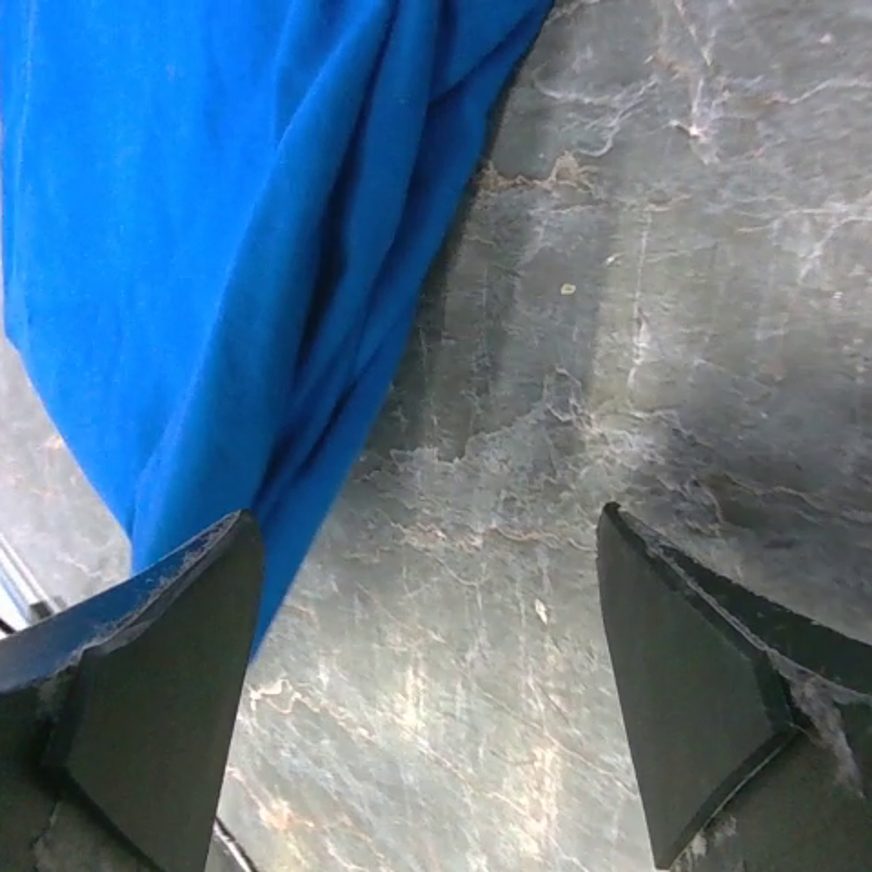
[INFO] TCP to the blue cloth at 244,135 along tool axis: 104 millimetres
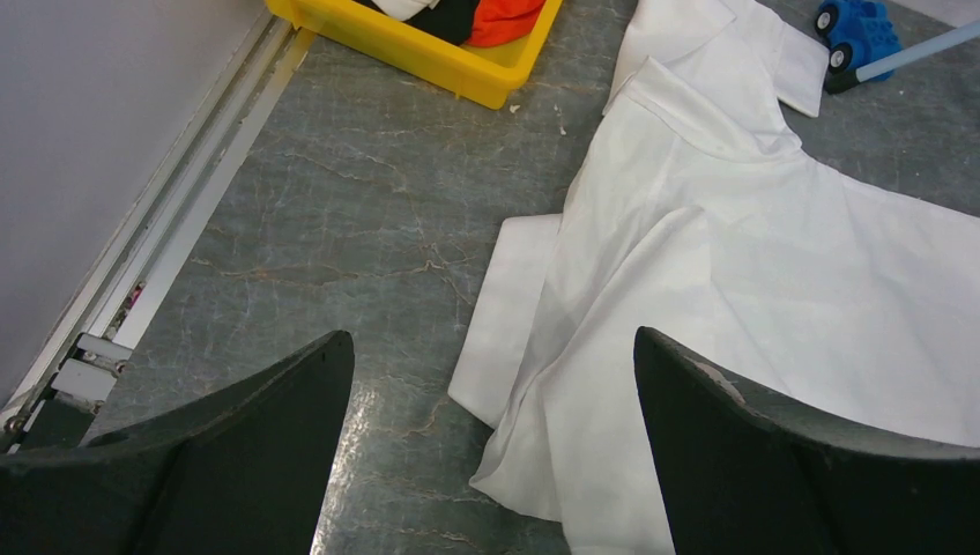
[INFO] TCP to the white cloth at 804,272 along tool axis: 198 millimetres
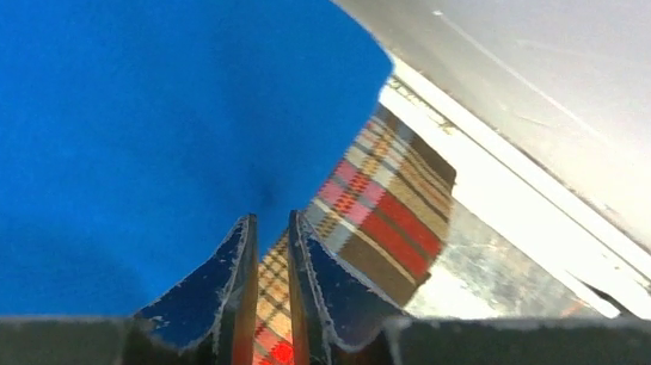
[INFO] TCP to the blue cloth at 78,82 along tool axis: 45 millimetres
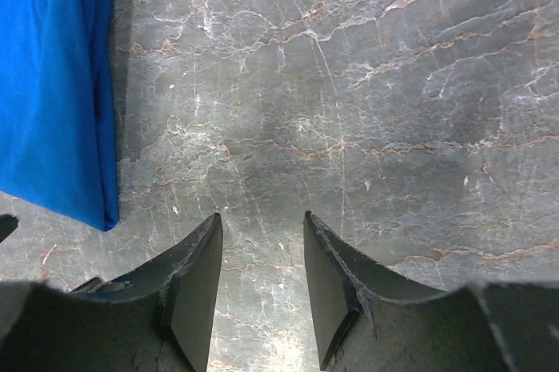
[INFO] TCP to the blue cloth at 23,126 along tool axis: 87 millimetres
